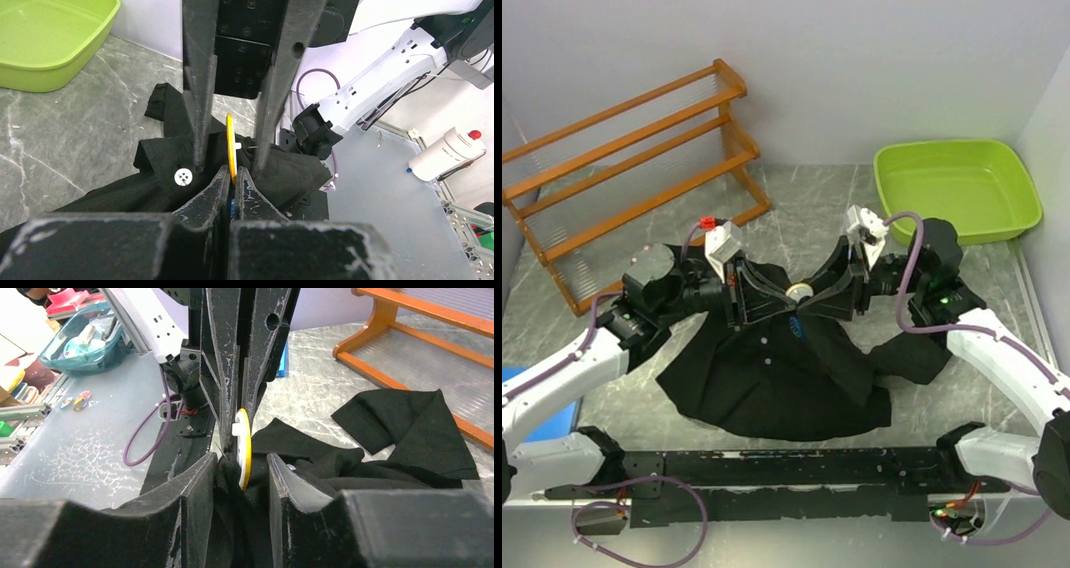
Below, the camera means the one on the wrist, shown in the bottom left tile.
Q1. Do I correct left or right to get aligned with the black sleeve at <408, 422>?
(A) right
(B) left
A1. A

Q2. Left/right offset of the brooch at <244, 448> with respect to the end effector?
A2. Right: 0.1 inches.

